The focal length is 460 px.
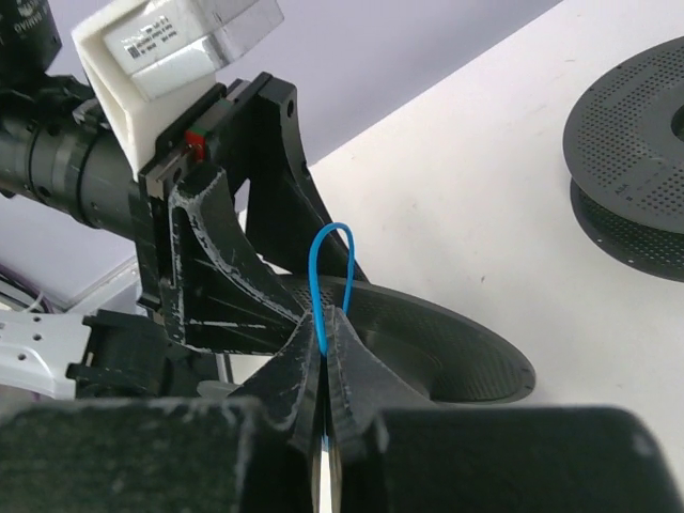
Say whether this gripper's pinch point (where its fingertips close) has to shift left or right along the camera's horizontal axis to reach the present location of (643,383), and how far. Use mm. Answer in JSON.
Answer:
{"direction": "right", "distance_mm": 213}

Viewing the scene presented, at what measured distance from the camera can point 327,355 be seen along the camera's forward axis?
10.2cm

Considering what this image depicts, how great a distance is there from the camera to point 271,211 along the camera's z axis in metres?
0.233

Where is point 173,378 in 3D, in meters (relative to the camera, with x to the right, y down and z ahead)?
(-0.165, 0.119, 0.444)

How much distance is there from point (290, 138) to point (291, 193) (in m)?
0.027

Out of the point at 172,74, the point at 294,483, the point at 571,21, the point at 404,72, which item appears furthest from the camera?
the point at 404,72

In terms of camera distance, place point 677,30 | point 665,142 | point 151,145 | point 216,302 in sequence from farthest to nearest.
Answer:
point 677,30 → point 665,142 → point 216,302 → point 151,145

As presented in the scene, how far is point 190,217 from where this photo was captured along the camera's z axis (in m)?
0.162

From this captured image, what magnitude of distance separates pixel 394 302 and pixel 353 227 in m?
0.307

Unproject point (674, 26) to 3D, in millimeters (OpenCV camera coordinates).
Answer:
(341, -236, 480)

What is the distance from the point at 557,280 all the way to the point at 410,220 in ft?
0.534

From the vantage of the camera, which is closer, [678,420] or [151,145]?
[151,145]

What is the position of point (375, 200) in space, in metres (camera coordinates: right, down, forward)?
(0.038, -0.065, 0.536)

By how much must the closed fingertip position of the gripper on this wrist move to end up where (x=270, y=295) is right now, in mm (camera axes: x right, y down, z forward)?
(-24, -3, 41)

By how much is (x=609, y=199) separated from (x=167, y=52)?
1.031 ft

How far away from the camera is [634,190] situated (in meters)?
0.328

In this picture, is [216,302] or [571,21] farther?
[571,21]

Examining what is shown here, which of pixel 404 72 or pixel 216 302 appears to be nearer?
pixel 216 302

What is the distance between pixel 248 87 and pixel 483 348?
17.2 cm

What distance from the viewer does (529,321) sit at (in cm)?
37.9

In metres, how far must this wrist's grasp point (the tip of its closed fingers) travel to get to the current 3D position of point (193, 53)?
0.089

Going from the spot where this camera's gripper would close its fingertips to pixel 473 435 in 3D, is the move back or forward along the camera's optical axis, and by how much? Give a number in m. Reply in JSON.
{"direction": "back", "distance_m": 0.117}

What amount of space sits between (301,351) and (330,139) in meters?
0.599

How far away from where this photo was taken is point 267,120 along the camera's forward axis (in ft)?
0.660

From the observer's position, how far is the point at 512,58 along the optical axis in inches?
22.25

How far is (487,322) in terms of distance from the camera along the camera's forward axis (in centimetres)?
39.5

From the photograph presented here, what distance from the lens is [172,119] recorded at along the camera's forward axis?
16.7cm
